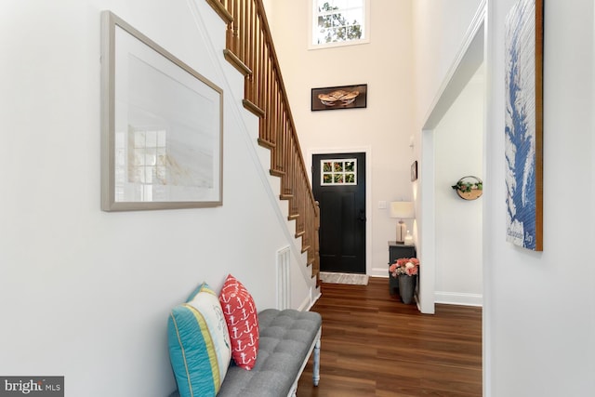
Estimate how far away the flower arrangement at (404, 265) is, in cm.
387.7
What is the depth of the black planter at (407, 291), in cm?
385.9
